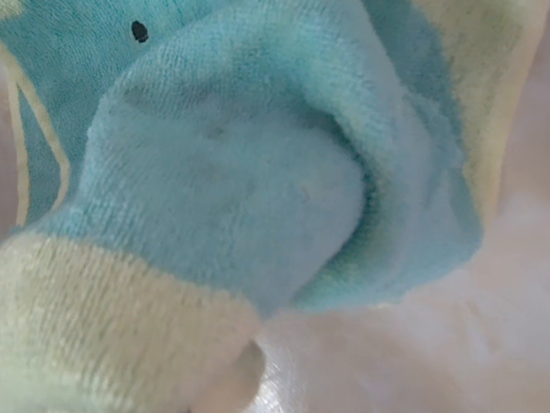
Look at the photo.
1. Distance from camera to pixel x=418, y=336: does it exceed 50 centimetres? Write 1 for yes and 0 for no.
0
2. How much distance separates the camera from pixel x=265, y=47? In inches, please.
5 inches
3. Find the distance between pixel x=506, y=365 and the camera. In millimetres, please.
215 millimetres
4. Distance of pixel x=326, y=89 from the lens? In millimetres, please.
142 millimetres
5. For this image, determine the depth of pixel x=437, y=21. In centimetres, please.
18 centimetres
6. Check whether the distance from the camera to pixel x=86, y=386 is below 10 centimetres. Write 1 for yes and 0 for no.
1
